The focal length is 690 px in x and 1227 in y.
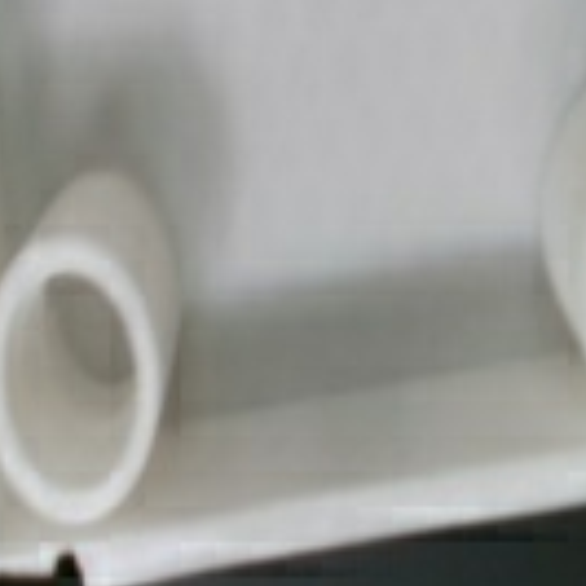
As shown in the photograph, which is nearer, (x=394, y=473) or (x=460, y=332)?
(x=394, y=473)

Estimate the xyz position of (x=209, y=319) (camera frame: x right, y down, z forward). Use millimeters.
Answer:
(-19, 3, 162)

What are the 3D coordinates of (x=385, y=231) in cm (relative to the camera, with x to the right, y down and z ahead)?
(2.1, -0.8, 15.8)

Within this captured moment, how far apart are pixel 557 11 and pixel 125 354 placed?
0.348 ft

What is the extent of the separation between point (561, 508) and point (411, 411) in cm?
4.7

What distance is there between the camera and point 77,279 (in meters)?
0.159

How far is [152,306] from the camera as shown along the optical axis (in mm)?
138

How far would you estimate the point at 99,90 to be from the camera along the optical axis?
152mm

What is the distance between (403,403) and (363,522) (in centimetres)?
2.4

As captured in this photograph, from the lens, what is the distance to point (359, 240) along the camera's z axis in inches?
6.23

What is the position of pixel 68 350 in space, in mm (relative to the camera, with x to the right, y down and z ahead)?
(-51, 7, 161)

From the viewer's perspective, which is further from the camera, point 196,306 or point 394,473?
point 196,306

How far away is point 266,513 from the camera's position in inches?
5.51

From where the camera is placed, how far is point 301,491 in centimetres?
14.2

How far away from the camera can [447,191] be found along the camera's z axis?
15.6 centimetres

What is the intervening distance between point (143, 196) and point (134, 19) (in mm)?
21

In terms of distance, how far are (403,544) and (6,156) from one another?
0.106 metres

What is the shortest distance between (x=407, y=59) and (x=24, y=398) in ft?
0.291

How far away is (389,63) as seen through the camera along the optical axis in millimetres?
151

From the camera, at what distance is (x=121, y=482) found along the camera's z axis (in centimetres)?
13.8
